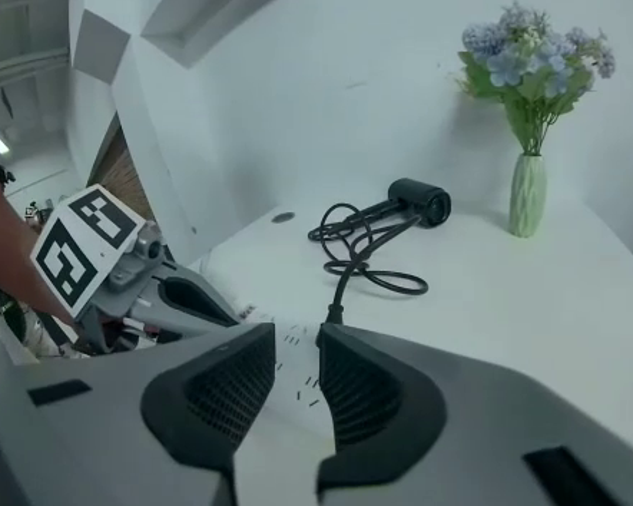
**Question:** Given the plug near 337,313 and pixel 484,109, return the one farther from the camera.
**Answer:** Pixel 484,109

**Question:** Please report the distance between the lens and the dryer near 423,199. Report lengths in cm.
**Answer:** 35.4 cm

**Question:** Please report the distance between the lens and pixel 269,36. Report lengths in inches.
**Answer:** 15.2 in

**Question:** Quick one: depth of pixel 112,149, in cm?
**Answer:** 134.0 cm

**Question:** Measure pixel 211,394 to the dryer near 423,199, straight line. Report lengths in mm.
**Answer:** 391 mm

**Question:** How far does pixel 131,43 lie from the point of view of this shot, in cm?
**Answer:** 36.1 cm

